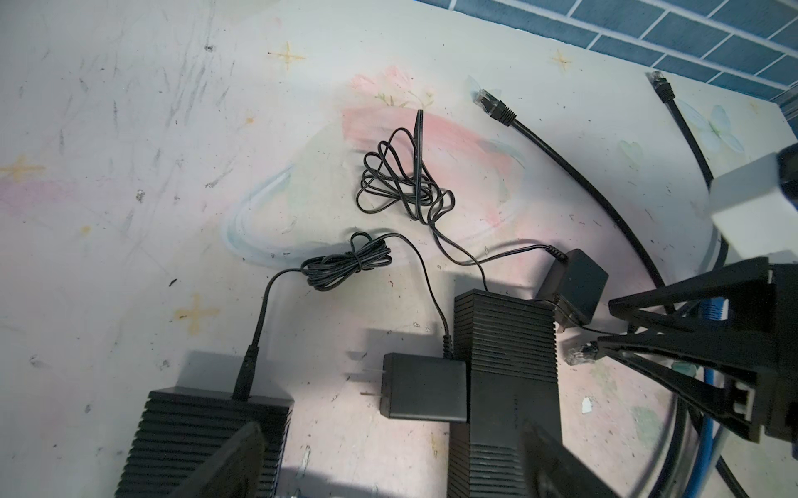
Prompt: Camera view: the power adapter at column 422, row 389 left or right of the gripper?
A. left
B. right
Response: B.

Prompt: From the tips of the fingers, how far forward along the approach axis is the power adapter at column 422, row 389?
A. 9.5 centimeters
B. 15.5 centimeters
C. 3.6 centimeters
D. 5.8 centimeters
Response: D.

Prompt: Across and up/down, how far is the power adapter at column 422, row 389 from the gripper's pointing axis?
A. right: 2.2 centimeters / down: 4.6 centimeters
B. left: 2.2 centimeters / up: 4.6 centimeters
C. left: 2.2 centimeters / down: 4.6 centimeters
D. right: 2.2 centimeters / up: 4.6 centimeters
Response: A.

